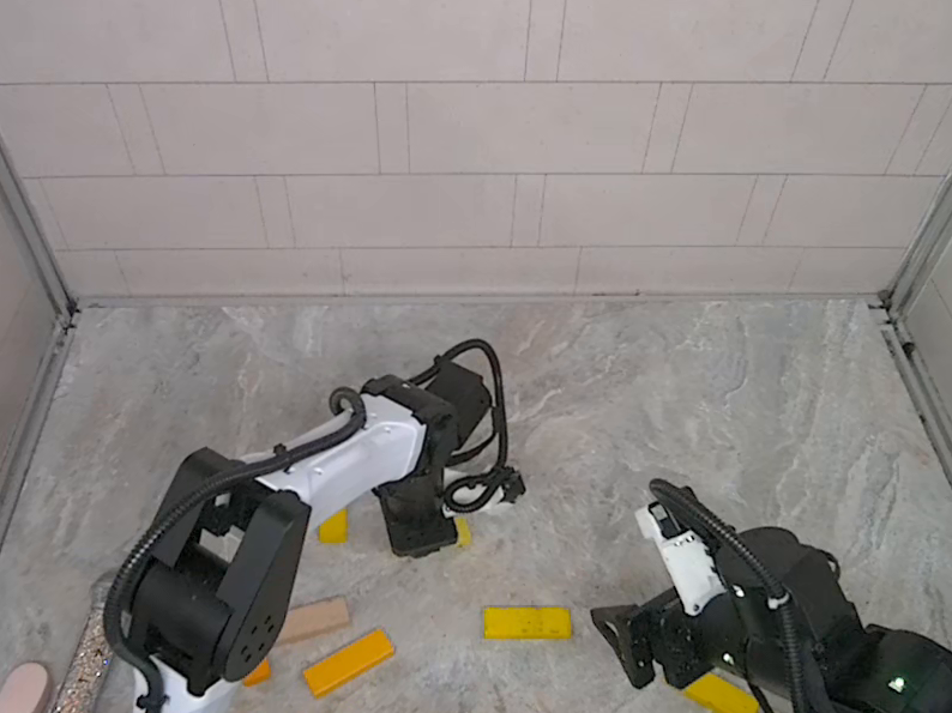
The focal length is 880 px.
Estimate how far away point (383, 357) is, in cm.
117.5
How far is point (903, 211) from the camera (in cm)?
114.8
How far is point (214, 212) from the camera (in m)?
1.15
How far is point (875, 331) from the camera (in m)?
1.20
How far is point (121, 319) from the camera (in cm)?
121.0
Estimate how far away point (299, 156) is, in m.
1.08
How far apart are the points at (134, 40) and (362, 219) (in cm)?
34.4
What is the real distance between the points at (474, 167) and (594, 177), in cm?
15.4
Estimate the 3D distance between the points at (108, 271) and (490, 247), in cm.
52.6
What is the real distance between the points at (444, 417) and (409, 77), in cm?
46.6
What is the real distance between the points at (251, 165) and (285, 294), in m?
0.21
